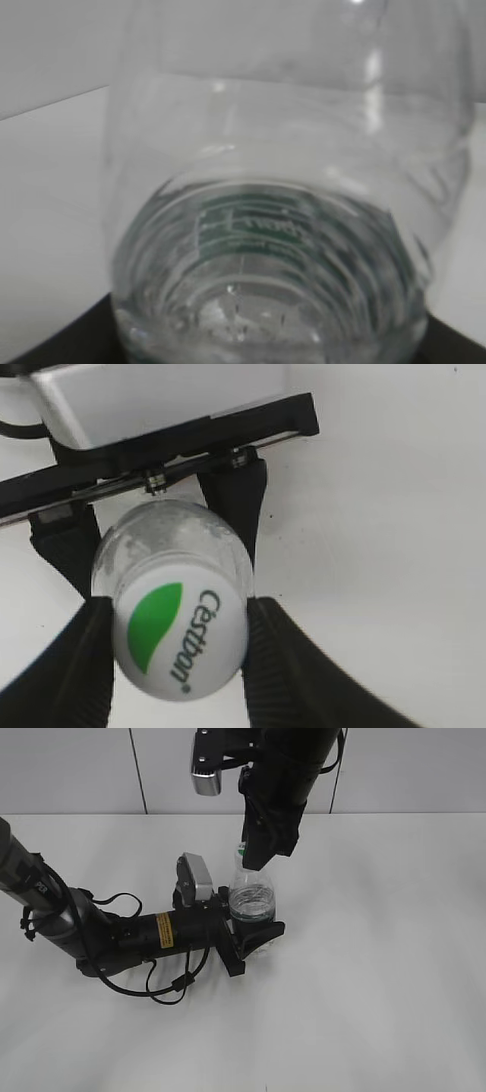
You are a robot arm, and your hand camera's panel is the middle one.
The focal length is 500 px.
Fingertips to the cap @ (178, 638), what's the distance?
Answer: 8 mm
